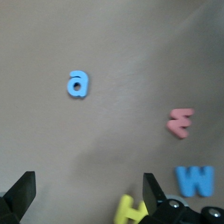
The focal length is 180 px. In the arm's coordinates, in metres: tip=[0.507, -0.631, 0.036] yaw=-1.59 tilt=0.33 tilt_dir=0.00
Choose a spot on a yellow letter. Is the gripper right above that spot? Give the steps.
Yellow letter: pixel (130, 210)
Where the gripper would land: (92, 177)
Offset right in the image ≈ 0.040 m
Offset up in the image ≈ -0.034 m
Image right, in the arm's axes = (cos(yaw), sin(yaw)) = (cos(-1.59), sin(-1.59)) = (-0.019, -1.000)
Image up, in the arm's axes = (-sin(yaw), cos(yaw)) = (1.000, -0.019)
Move = offset right × image right + offset up × image up = 0.040 × (-0.019, -1.000) + (-0.034) × (1.000, -0.019) = (-0.035, -0.039) m
New position = tip + move = (0.507, -0.631) + (-0.035, -0.039) = (0.472, -0.670) m
Distance to move = √((-0.035)² + (-0.039)²) = 0.052 m
Lined up (within 0.02 m)? 0.052 ≥ 0.02, so no
